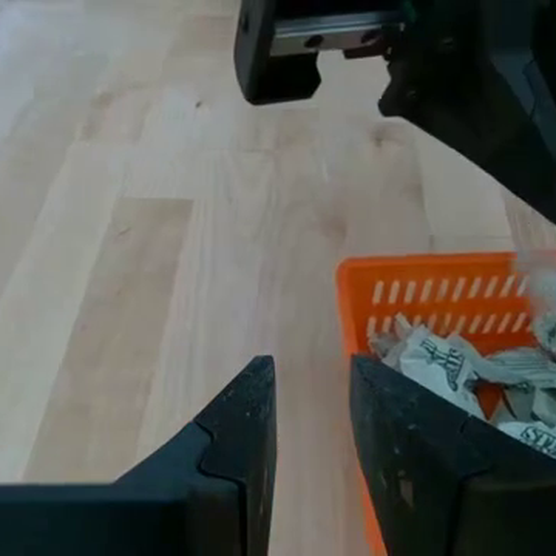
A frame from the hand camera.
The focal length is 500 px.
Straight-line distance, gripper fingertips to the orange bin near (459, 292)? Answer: 13.4 cm.
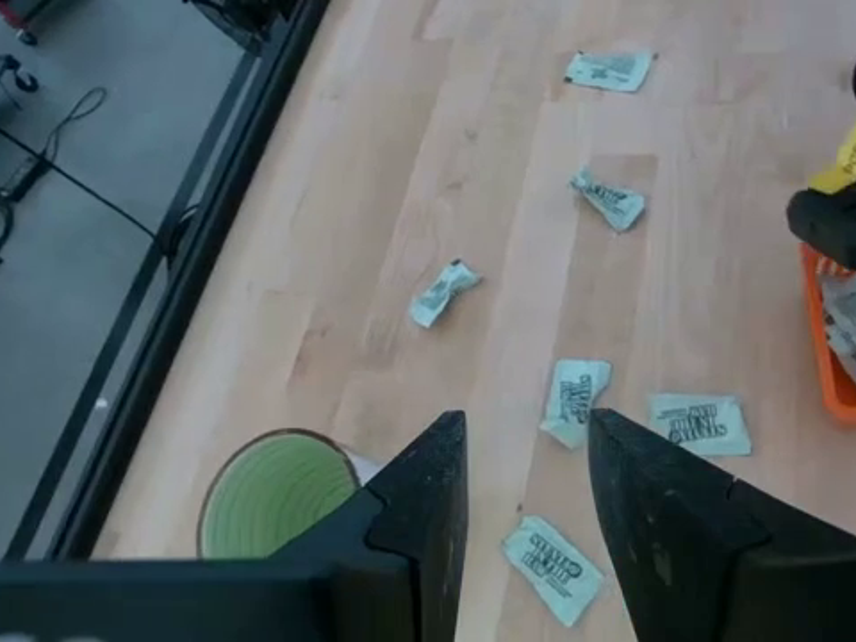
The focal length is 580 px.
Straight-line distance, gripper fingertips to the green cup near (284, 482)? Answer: 19.9 cm.
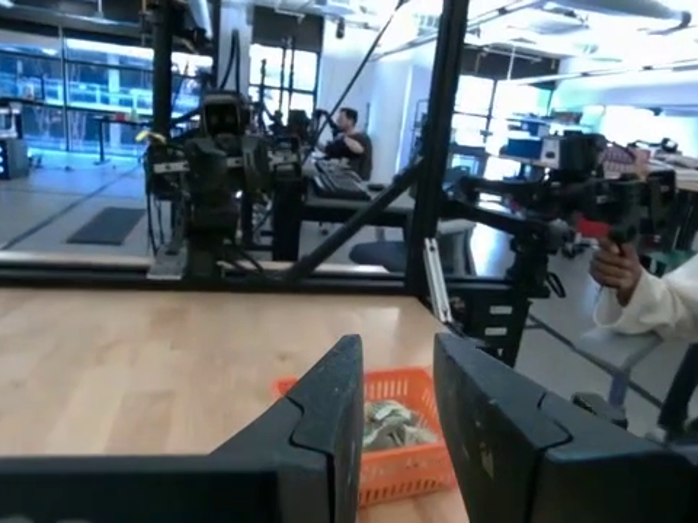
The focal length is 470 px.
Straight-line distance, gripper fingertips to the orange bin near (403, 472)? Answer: 27.7 cm.
